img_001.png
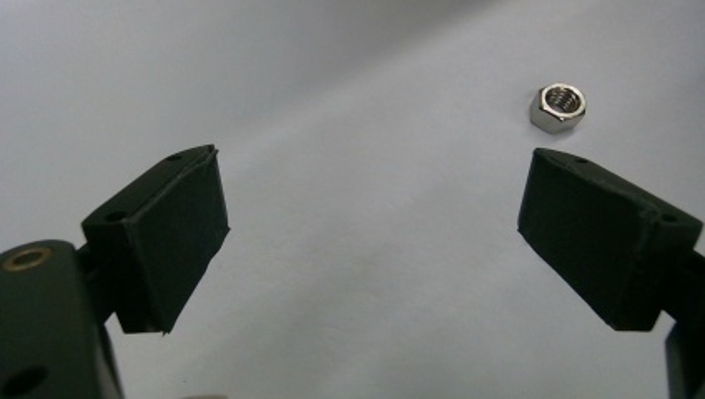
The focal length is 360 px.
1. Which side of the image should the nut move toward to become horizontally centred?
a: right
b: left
b
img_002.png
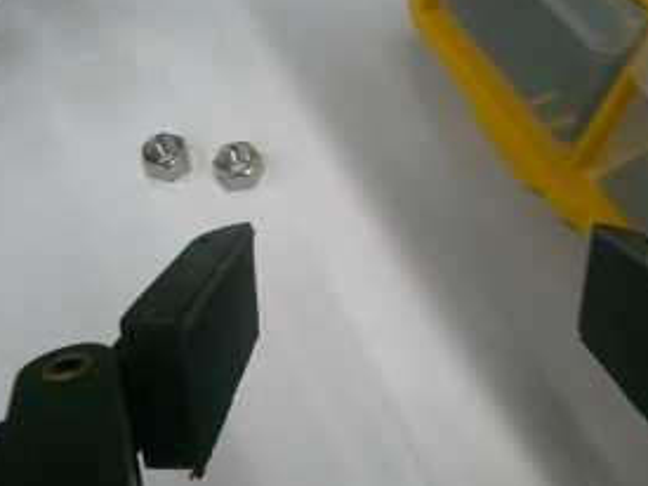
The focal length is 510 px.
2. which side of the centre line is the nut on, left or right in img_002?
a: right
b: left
b
